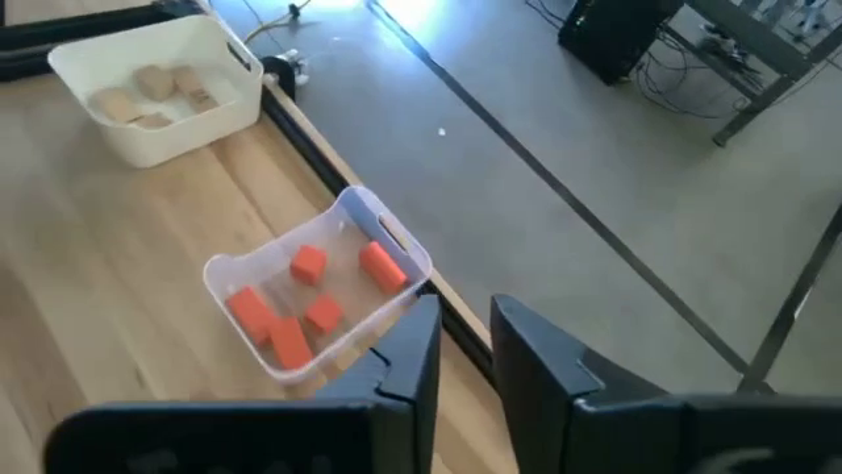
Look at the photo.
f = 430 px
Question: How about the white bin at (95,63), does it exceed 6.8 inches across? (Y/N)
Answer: Y.

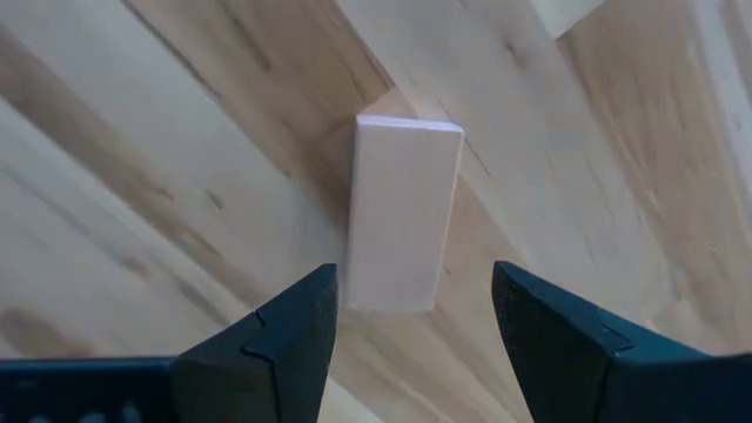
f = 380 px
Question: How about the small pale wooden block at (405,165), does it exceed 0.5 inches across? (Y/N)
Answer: Y.

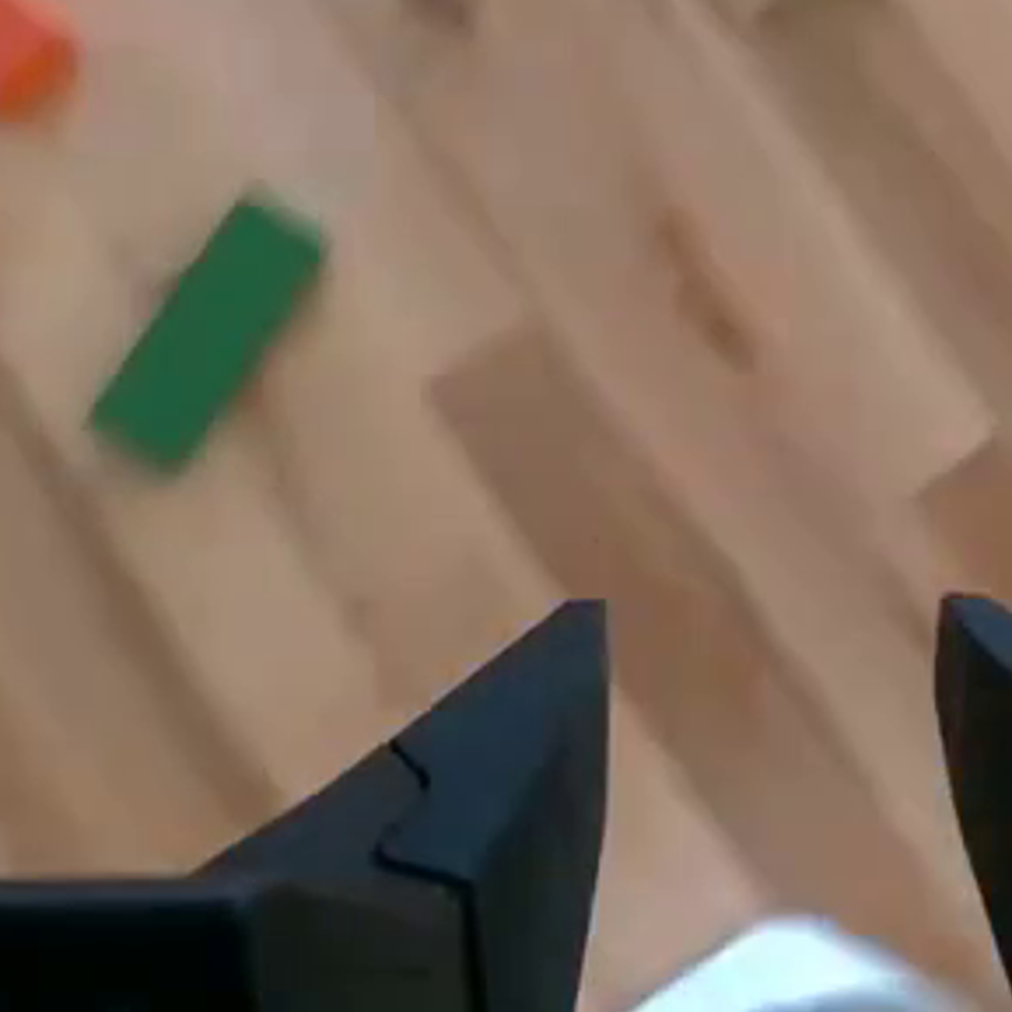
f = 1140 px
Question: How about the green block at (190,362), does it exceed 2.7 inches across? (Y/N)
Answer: N.

